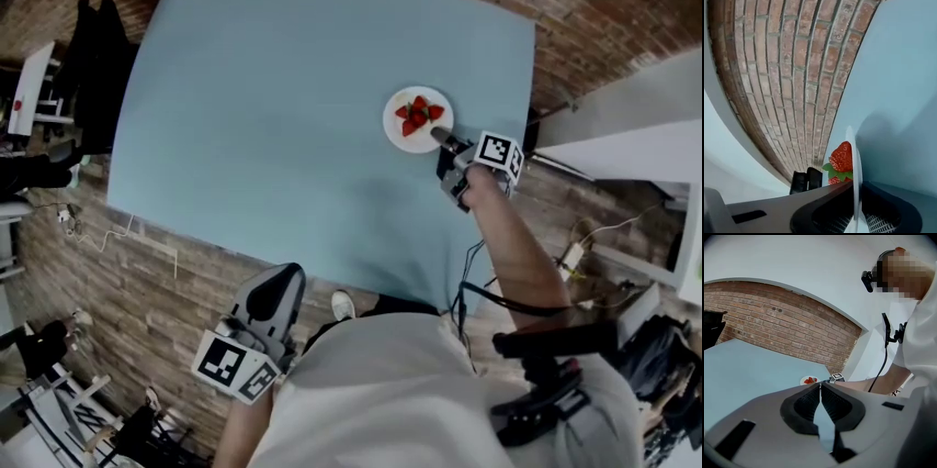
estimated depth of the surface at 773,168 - 1.36 meters.
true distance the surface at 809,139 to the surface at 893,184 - 0.75 meters.
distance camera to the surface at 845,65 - 0.38 meters.
